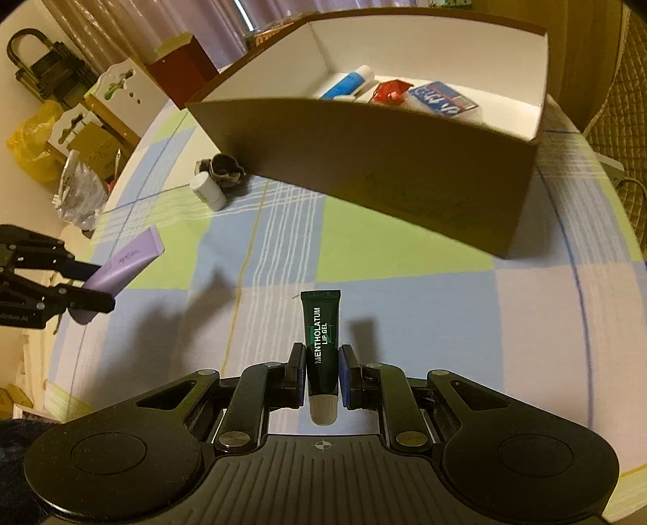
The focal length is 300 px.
From the camera's point of view, which is nearer: the blue tube at (x=347, y=82) or the dark green lip gel tube at (x=321, y=343)?
The dark green lip gel tube.
Would the open brown box at (x=384, y=170) be farther from the viewpoint than point (x=459, y=413)? Reply YES or NO.
YES.
Would you say point (x=328, y=339) or point (x=143, y=118) is farther from the camera?
Point (x=143, y=118).
How far back from the lens is point (x=229, y=355)? In centimetres, please. No need to be exact. Don't use digits.
Twenty-five centimetres.
